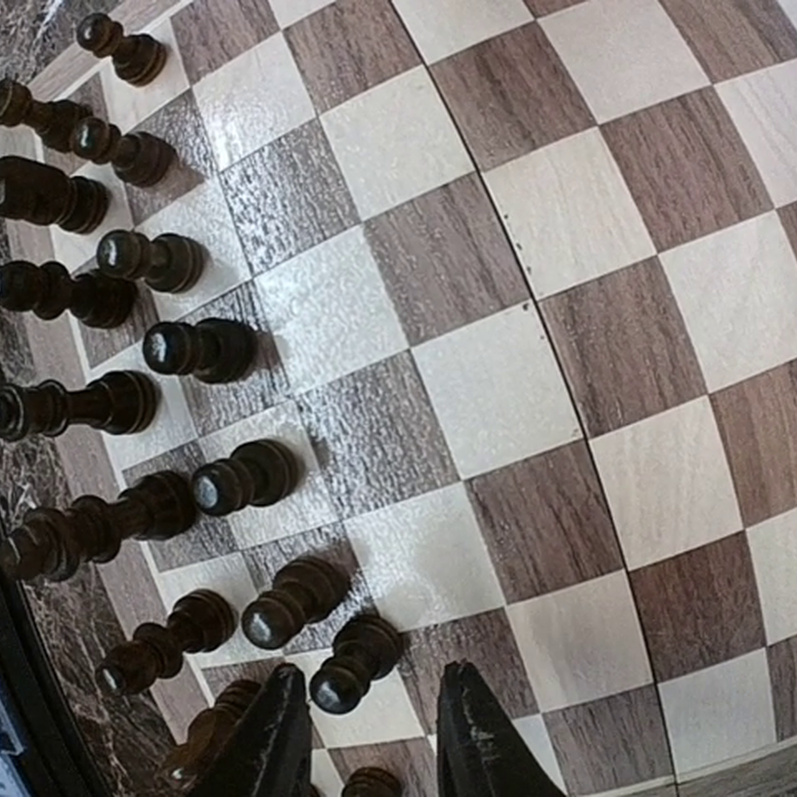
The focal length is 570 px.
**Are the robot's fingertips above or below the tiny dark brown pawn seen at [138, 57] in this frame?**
below

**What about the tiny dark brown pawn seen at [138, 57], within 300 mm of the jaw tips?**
yes

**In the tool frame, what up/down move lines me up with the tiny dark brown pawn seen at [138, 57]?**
118 mm up

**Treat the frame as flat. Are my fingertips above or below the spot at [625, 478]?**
below

